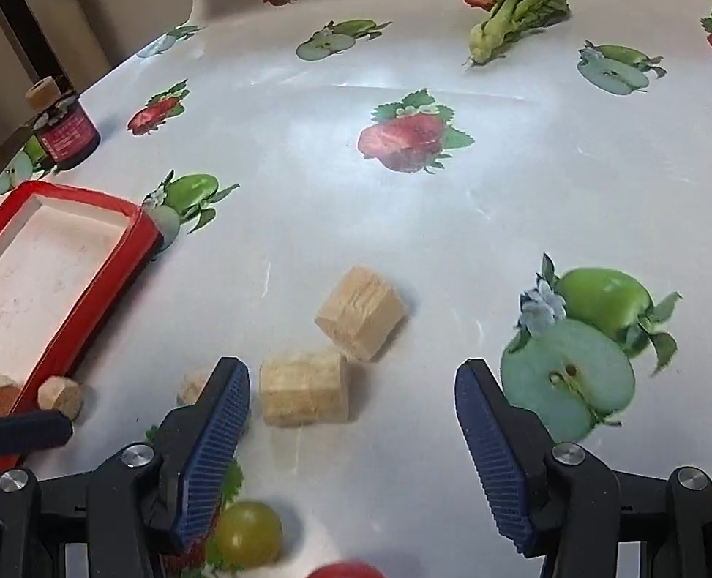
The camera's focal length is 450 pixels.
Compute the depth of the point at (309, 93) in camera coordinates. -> That's 13.5 inches.
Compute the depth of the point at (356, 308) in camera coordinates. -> That's 7.3 inches.
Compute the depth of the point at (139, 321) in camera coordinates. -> That's 9.4 inches.
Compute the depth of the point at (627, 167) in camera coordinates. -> That's 9.0 inches.
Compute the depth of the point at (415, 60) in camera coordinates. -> That's 13.5 inches.
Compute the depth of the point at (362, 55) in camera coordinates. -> That's 14.4 inches.
